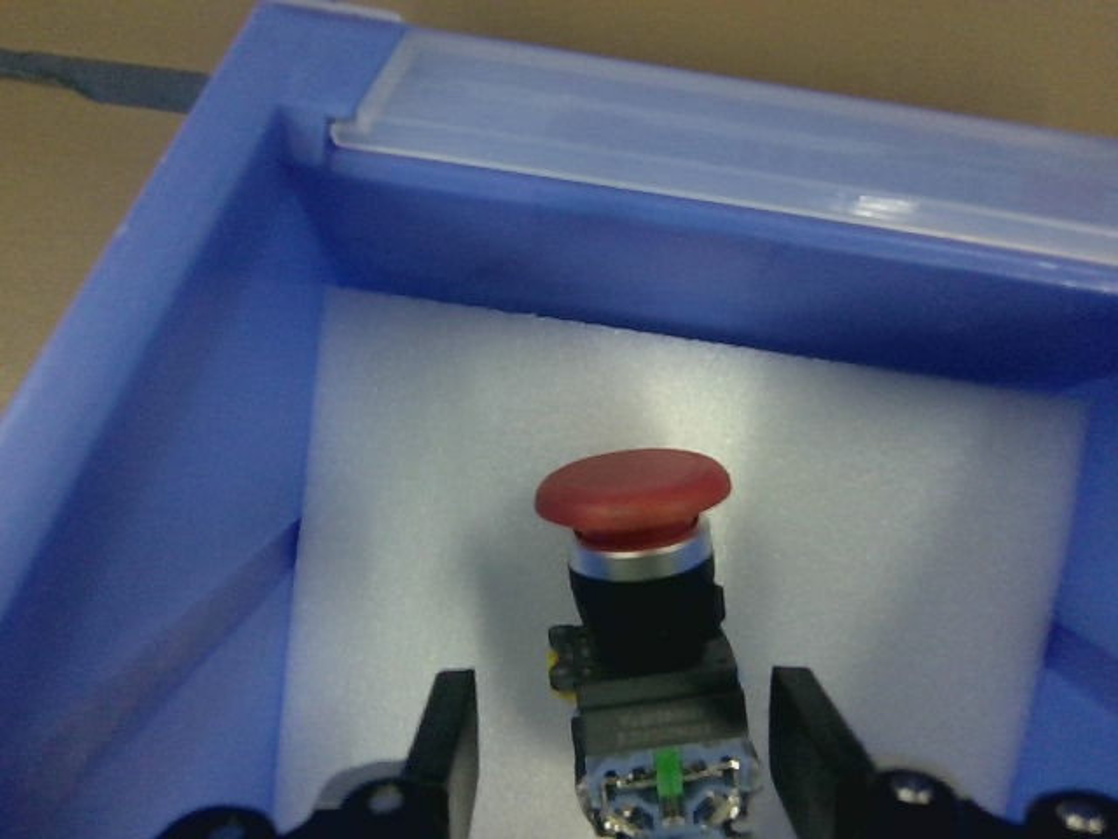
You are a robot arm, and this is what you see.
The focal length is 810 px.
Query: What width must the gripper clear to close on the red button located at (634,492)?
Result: 3.7 centimetres
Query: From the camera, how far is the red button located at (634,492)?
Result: 15.5 centimetres
